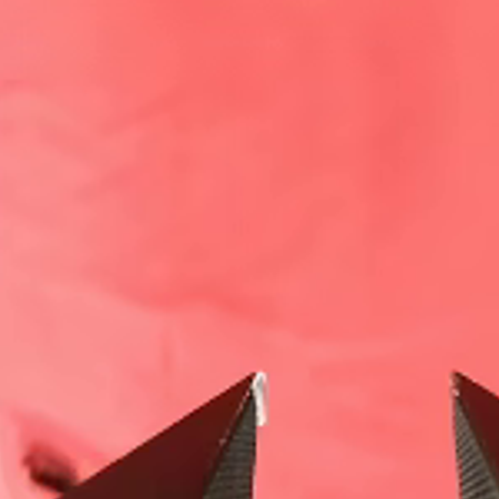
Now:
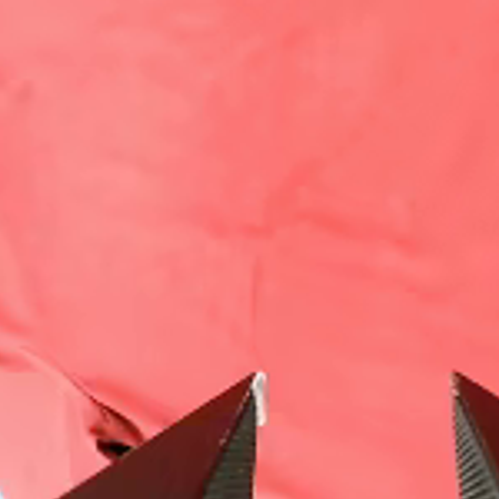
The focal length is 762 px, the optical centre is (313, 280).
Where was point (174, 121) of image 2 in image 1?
[89, 193]
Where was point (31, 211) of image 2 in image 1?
out of view
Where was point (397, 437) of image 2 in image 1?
[313, 496]
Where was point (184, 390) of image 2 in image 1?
[115, 439]
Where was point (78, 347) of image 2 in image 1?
[9, 391]
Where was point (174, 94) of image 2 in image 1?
[87, 168]
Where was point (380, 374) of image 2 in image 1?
[297, 442]
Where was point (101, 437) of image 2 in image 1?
[38, 473]
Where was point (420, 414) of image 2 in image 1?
[334, 479]
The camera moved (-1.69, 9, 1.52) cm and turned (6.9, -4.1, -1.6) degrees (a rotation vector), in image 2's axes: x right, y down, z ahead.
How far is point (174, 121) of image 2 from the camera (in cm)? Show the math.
In image 1: (89, 193)
Lens distortion: small
Without the rotation = (89, 193) rotated by (-6.9, 4.1, 1.6) degrees = (150, 281)
Parallax in y = 281 − 121 = 160 px
Pixels from centre = 281 − 280 = 1 px
Depth = (focal length × move down − pixels from centre × move ahead) / parallax = (762 × 9 − 1 × 1.52) / 160 = (6858 − 1.52) / 160 = 6856.48 / 160 = 42.9 cm
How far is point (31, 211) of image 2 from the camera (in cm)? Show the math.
In image 1: out of view, so can't triangulate
Estimated depth ≈ 50.8 cm
